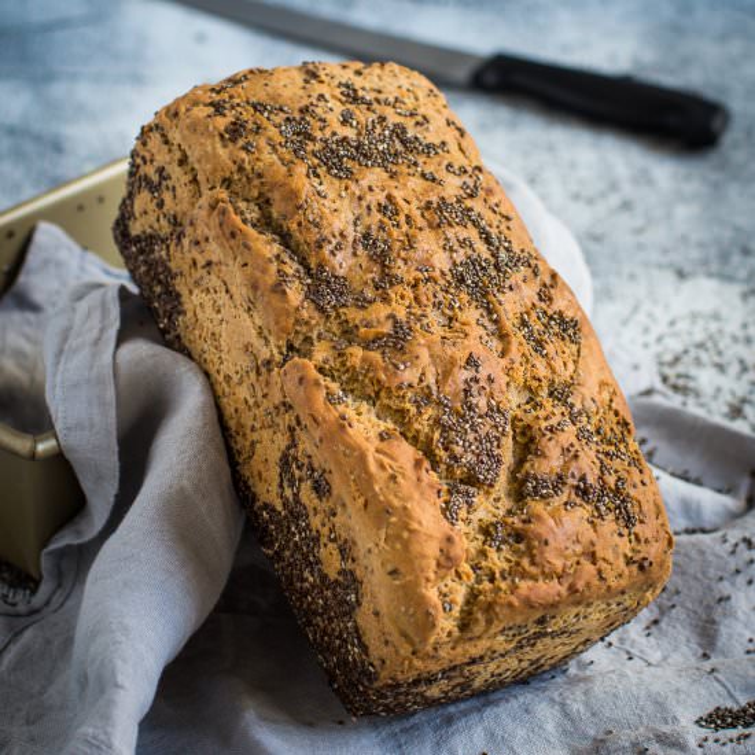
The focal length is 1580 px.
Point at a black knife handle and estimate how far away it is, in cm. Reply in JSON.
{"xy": [610, 99], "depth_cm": 78.0}
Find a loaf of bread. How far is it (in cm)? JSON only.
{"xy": [396, 382], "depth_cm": 42.5}
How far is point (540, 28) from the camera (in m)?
0.907
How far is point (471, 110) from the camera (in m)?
0.796
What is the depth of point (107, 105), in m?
0.776
